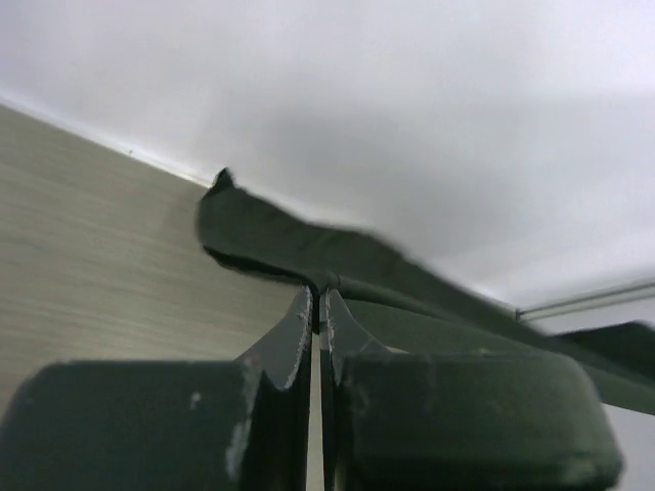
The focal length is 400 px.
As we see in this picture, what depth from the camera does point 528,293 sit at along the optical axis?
0.884 meters

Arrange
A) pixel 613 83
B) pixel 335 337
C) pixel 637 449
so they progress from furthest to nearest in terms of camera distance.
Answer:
pixel 637 449 > pixel 613 83 > pixel 335 337

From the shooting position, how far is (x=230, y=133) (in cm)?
53.9

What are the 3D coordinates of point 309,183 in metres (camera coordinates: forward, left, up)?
(0.617, 0.029, 0.098)

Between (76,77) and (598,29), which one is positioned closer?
(598,29)

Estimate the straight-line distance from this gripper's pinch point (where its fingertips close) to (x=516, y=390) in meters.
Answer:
0.118

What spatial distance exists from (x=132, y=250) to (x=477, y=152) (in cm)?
47.2

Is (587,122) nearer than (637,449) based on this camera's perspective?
Yes

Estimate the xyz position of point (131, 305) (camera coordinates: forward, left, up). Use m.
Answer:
(0.509, 0.251, -0.073)

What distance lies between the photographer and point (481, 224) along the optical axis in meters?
0.666

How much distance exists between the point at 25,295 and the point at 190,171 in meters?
0.273

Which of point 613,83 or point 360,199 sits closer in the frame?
point 613,83

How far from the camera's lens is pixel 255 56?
428 mm

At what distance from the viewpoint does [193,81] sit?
467mm

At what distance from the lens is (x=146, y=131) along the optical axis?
0.555 m

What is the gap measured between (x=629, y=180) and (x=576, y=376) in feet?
2.072

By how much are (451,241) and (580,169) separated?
0.821 feet

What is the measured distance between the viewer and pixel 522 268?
785mm

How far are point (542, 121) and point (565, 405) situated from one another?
1.675ft

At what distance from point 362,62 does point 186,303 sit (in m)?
0.378

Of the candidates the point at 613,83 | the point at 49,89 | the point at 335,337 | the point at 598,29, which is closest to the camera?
the point at 335,337

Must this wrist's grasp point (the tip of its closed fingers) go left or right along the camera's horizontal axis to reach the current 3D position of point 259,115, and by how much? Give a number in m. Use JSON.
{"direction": "left", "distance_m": 0.083}

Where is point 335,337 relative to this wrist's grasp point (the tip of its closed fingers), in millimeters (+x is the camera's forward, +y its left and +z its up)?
(-52, -5, -3)

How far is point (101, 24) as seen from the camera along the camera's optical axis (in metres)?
0.414

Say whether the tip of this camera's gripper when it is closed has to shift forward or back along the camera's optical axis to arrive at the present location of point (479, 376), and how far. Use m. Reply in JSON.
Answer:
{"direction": "back", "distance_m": 0.116}

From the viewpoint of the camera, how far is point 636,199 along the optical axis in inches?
22.13

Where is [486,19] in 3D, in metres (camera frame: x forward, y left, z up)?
(0.365, -0.145, 0.209)
